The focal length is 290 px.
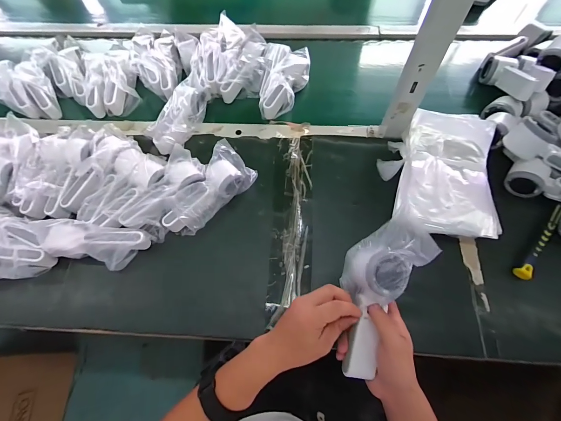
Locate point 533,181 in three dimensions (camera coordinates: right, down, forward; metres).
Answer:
(0.439, -0.050, 0.503)

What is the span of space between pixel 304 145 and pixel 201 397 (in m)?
0.464

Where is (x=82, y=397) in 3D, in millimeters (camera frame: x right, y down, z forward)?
(-740, 696, 1080)

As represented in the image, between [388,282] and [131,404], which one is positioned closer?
[388,282]

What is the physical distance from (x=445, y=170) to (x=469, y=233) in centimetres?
11.4

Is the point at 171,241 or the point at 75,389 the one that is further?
the point at 75,389

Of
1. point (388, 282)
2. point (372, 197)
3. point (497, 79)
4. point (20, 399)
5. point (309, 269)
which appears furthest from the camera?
point (20, 399)

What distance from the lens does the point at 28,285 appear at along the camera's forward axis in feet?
1.723

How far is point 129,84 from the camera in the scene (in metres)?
0.691

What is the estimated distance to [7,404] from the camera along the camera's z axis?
84.9 centimetres

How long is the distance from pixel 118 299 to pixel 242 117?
487 mm

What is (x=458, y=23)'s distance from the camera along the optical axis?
0.383 metres

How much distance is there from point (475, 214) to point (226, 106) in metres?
0.586

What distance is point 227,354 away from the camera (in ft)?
1.391

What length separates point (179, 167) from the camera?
21.40 inches

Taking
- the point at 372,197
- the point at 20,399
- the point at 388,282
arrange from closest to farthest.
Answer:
the point at 388,282
the point at 372,197
the point at 20,399

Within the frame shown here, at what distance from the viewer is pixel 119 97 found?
0.674 meters

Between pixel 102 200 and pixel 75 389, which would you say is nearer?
pixel 102 200

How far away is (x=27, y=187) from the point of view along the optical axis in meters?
0.530

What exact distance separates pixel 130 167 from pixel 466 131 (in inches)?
24.82

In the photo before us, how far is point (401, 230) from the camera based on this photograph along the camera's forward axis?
39.9 centimetres

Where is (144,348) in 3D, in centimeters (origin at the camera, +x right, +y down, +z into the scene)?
(-53.2, 53.8, 113.2)

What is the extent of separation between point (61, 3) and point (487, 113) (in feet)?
5.897
